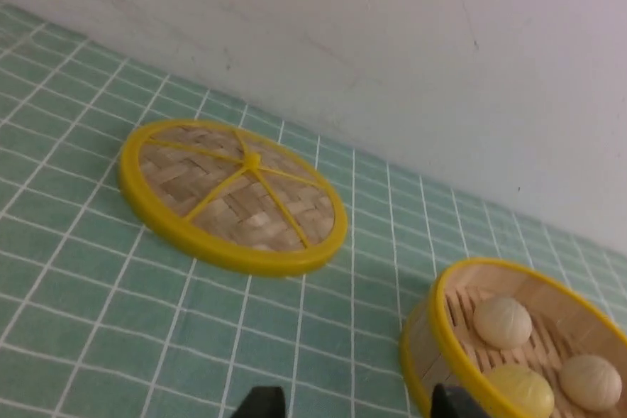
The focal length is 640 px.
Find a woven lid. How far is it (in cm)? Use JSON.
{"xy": [222, 190], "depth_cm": 58.0}
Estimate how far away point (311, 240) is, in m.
0.602
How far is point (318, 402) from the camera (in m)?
0.479
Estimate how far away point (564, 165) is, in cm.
84.8
